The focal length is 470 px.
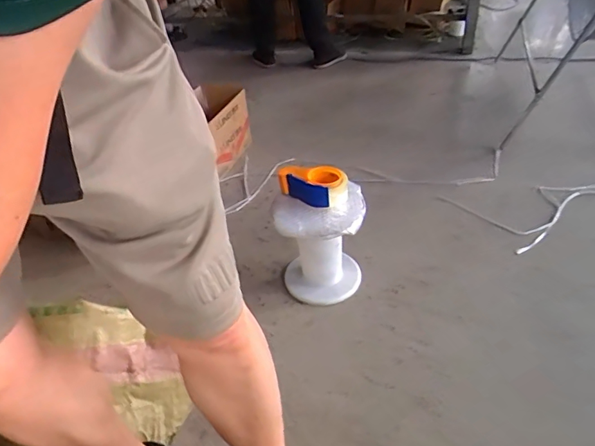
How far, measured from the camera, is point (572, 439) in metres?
0.895

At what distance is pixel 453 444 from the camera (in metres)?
0.881

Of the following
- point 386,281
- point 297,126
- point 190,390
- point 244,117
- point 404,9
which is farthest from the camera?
point 404,9

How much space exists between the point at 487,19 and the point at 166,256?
8.448 feet

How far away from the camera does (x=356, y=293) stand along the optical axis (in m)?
1.175

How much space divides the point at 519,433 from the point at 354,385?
1.065 feet

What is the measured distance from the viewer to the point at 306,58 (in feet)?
7.533

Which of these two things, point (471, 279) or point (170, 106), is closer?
point (170, 106)

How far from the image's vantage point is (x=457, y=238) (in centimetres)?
136.8

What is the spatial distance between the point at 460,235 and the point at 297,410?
715 millimetres

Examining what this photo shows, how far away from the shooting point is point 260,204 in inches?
61.55

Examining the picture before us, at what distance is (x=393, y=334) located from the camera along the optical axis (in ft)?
3.538

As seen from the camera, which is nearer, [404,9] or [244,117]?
[244,117]

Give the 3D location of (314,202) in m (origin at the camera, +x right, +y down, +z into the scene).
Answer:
(0.038, -0.045, 1.060)

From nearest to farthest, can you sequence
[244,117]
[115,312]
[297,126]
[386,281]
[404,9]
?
[115,312], [386,281], [244,117], [297,126], [404,9]

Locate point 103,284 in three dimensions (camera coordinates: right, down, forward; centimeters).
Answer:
(-49.8, 15.8, 121.5)

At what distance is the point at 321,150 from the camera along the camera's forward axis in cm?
199.5

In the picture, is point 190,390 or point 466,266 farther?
point 466,266

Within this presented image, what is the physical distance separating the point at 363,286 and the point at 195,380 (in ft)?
2.175

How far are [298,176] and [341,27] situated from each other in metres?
1.619

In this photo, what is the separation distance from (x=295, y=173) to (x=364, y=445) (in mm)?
577

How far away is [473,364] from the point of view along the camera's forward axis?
103.2cm

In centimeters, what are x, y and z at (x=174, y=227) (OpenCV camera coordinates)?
(-11.8, 0.5, 45.2)
